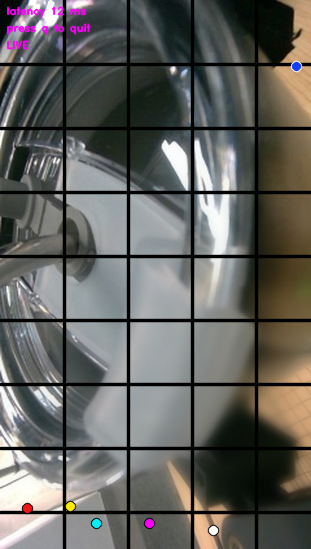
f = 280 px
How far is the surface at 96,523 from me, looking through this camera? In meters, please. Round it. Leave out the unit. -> 1.4
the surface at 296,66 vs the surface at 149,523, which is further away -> surface at 149,523
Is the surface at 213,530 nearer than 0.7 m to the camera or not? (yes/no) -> Yes.
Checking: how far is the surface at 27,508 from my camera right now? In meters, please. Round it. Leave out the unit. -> 1.5
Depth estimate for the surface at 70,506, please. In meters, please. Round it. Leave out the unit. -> 1.4
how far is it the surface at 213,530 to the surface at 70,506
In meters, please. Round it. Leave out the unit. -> 1.4
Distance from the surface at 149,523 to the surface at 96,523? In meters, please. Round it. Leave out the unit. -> 0.3
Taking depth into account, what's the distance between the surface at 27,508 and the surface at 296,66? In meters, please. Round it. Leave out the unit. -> 2.1
